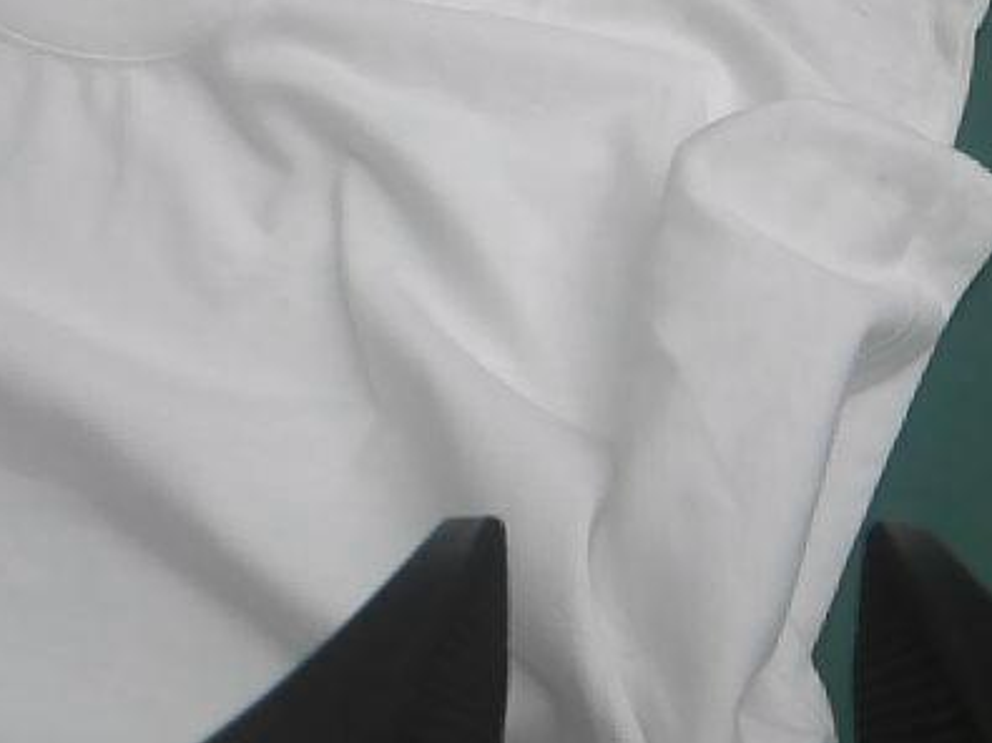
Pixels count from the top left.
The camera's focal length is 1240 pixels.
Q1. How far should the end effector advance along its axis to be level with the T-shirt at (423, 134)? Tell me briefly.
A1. The T-shirt is 0.240 metres ahead.

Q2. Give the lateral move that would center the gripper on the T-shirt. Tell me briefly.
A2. Estimate: 0.071 metres to the left.

